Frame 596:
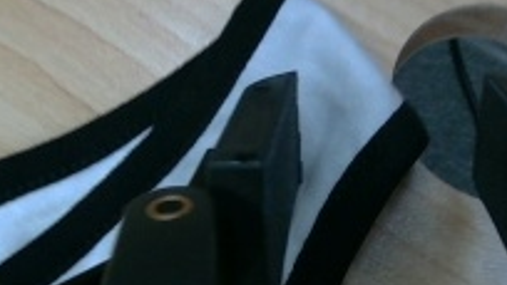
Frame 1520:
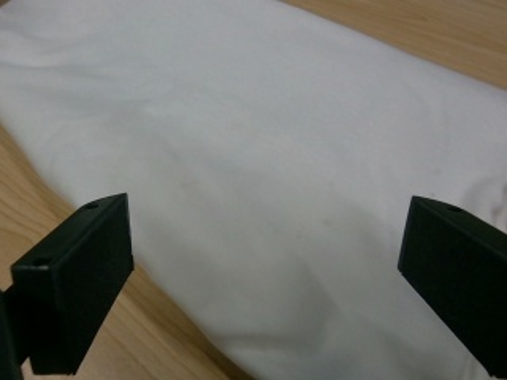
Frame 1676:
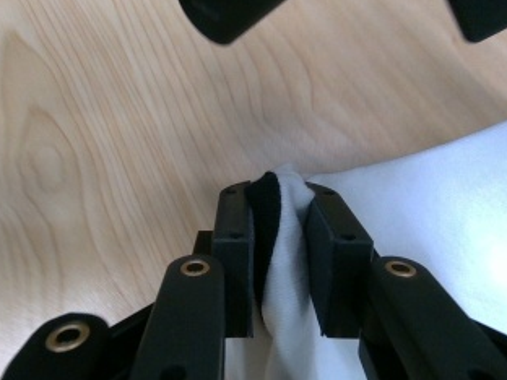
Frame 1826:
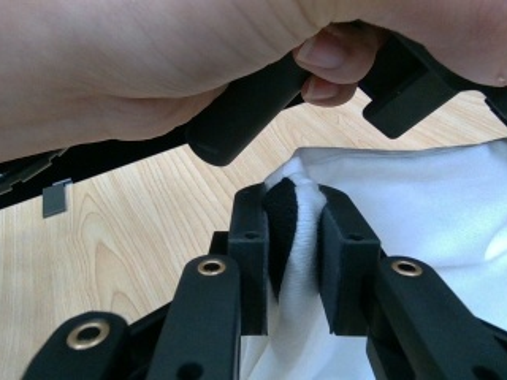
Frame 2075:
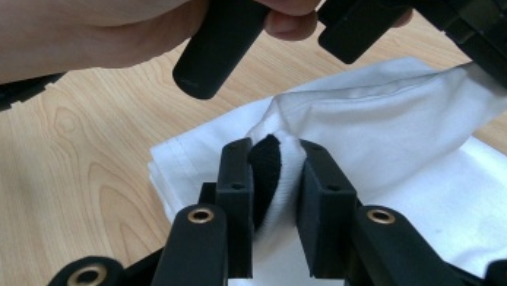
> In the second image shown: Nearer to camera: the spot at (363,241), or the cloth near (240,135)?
The spot at (363,241)
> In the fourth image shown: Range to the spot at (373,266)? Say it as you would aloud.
Nine centimetres
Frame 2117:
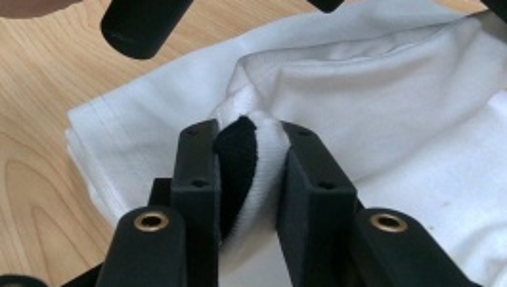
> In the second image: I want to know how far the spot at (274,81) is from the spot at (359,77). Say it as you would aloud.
Five centimetres
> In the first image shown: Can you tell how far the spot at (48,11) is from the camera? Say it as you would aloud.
Fourteen centimetres
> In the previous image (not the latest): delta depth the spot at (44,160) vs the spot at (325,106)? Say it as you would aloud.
Twelve centimetres
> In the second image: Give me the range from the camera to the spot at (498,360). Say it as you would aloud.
Seven centimetres
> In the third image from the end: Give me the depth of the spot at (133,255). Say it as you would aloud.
Twenty-nine centimetres
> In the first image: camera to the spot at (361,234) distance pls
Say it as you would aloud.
Eleven centimetres
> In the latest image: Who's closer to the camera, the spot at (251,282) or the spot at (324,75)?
The spot at (324,75)
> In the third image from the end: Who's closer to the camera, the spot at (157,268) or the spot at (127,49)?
The spot at (127,49)
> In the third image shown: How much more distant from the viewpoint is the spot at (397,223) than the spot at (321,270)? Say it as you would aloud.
Five centimetres
